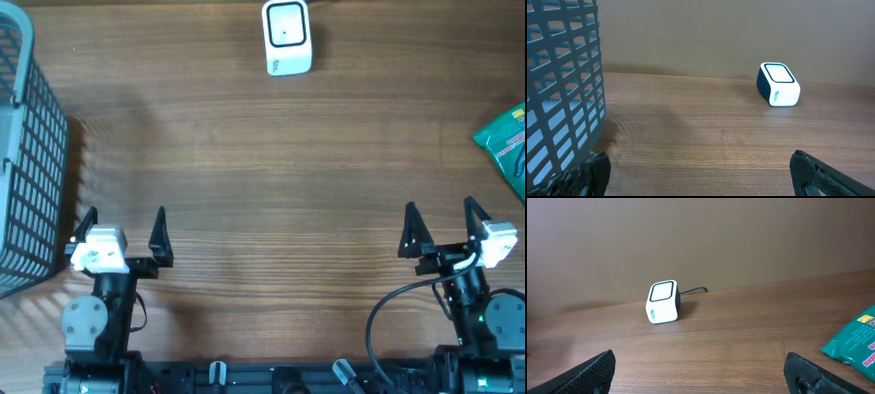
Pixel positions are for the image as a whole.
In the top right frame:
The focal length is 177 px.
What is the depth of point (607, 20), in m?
0.525
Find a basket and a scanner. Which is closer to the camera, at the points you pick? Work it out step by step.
Basket: pixel (559, 81), depth ≈ 18.7 cm
Scanner: pixel (779, 84), depth ≈ 47.4 cm
Depths: 18.7 < 47.4
Closer to the camera: basket
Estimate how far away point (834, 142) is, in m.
0.379
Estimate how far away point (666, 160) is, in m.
0.304
